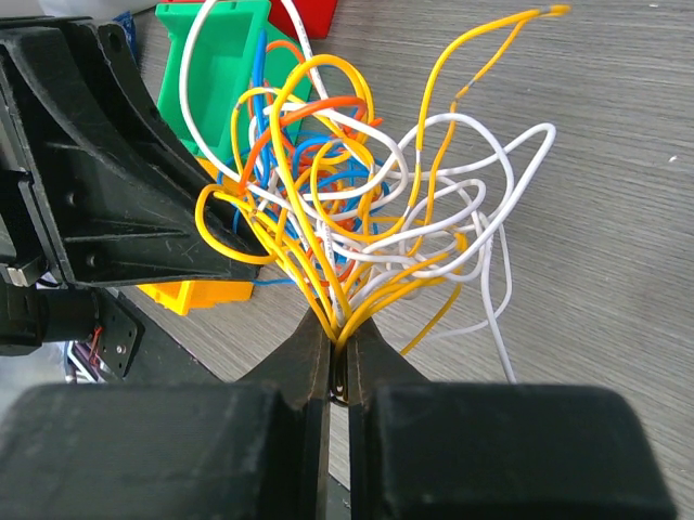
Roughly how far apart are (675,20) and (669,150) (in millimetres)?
73

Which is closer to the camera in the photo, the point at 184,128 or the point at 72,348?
the point at 184,128

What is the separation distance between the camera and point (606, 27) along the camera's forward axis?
252 millimetres

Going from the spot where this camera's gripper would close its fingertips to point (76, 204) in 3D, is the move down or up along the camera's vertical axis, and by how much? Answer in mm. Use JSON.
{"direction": "up", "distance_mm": 41}

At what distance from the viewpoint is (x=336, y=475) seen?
1.076 ft

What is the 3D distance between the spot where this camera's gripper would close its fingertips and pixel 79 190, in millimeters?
119

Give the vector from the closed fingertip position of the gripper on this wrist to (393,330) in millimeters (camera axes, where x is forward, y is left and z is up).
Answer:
(163, -35, -34)

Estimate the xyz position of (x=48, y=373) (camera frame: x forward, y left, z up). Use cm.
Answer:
(59.4, 42.5, -16.1)

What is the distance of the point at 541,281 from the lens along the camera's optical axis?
26.0 cm

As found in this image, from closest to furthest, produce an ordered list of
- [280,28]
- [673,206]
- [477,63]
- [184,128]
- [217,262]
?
[217,262] < [673,206] < [477,63] < [280,28] < [184,128]

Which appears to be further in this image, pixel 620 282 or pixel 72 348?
pixel 72 348

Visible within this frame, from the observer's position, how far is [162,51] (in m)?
0.50

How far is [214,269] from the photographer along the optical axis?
0.621 feet

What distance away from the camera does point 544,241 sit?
0.26m

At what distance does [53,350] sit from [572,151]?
0.67 meters

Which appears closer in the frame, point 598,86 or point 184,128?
point 598,86

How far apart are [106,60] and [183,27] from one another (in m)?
0.26

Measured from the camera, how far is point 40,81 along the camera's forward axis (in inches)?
5.49

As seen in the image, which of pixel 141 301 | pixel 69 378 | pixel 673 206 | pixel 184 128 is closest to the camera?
pixel 673 206

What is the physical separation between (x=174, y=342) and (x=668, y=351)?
419 millimetres

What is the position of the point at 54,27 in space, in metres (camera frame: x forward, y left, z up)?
(0.156, 0.109, 0.086)

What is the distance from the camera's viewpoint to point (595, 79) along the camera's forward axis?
25.3 centimetres

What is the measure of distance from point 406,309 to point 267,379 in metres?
0.23

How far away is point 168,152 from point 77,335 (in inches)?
16.07

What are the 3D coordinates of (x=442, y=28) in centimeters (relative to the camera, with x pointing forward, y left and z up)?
(30.9, -6.9, 16.9)

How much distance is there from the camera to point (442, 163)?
30.1cm

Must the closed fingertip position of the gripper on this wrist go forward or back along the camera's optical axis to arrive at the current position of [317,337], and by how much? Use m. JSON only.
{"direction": "back", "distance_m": 0.042}
